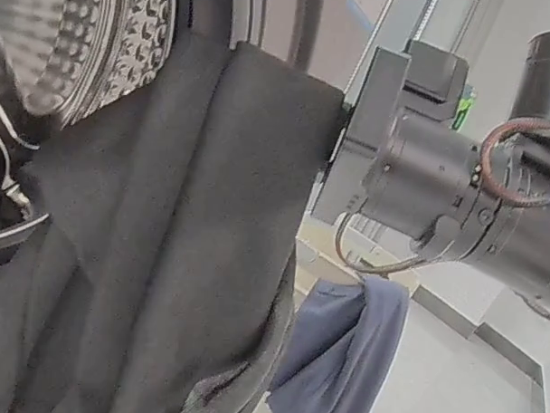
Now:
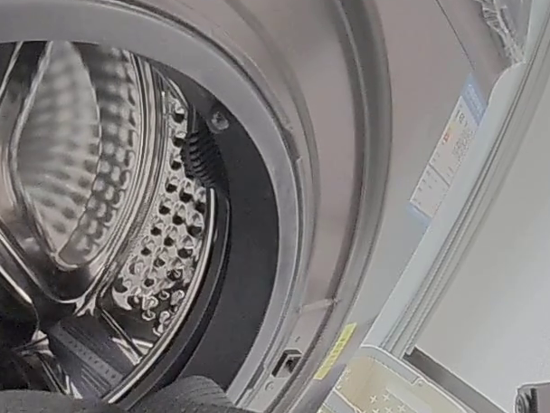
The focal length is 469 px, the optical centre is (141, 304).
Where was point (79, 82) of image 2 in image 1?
out of view
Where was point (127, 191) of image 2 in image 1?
[95, 23]
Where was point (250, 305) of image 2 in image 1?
hidden
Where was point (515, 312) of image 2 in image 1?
hidden
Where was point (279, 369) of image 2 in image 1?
hidden
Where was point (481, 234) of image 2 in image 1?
hidden
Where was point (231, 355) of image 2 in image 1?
hidden
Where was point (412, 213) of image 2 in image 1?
[354, 11]
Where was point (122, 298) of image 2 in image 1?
hidden
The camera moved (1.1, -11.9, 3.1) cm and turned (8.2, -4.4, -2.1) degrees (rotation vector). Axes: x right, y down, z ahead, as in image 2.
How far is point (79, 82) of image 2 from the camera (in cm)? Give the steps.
In image 1: out of view, so can't triangulate
Estimated depth ≈ 45.3 cm
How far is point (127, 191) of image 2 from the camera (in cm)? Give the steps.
In image 1: (95, 23)
Lens distortion: too large to triangulate
Estimated depth ≈ 54.5 cm
